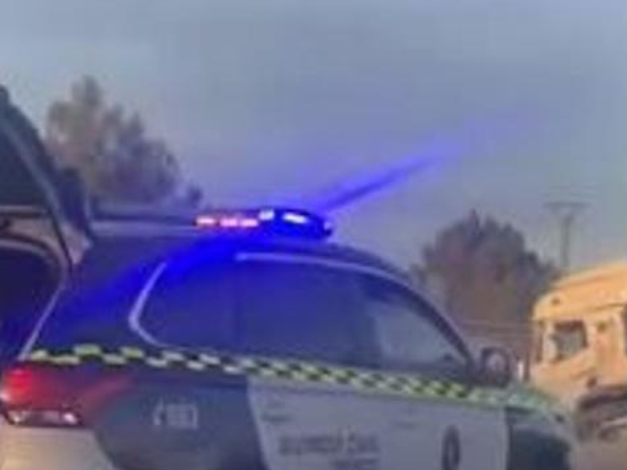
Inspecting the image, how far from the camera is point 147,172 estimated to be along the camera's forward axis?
5635 centimetres

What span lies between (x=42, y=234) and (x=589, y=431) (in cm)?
2339

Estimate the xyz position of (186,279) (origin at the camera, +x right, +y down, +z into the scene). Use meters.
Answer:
(-0.46, 0.16, 8.96)

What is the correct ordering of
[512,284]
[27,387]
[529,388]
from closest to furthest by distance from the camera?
[27,387] → [529,388] → [512,284]

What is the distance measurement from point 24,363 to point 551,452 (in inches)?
163

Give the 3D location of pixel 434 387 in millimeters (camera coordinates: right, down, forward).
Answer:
(523, 658, 10517)

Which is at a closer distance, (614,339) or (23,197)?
(23,197)

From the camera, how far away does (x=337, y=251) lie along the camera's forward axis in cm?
1006

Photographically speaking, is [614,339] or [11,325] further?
[614,339]

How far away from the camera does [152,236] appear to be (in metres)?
8.85

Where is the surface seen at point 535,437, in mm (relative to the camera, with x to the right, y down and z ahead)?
(1063, 972, 11660)

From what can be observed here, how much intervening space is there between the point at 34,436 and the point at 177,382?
2.06 ft

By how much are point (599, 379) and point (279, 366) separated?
2282cm

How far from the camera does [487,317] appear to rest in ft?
197

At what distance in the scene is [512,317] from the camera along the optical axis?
6119cm

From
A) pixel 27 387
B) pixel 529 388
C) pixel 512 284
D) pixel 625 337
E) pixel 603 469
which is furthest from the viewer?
pixel 512 284

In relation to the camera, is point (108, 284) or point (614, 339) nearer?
point (108, 284)

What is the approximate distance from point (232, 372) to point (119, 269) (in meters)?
0.66

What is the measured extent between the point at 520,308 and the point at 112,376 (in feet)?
192

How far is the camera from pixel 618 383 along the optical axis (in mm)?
31474

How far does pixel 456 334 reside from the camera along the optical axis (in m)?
10.9

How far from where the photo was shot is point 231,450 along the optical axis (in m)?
8.94

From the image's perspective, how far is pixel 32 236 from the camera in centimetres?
885
